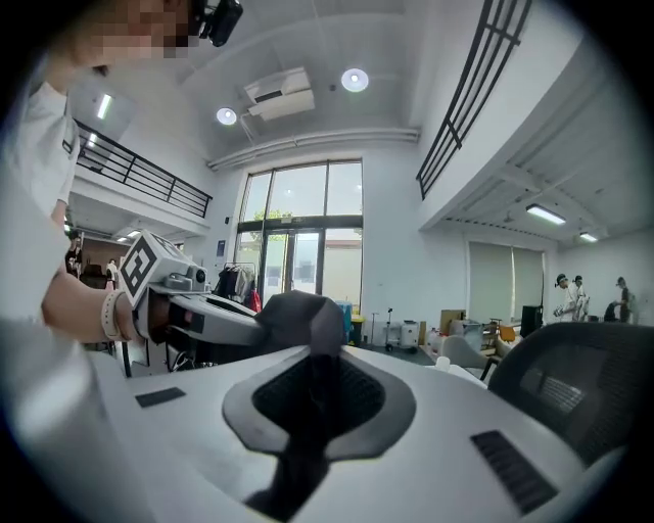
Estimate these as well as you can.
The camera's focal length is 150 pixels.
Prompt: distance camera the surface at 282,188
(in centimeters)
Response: around 375.8 cm

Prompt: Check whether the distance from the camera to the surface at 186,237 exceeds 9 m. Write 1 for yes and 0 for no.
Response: 0

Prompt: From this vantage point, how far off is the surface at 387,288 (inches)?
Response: around 112.7 in

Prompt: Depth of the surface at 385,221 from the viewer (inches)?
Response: around 117.4 in

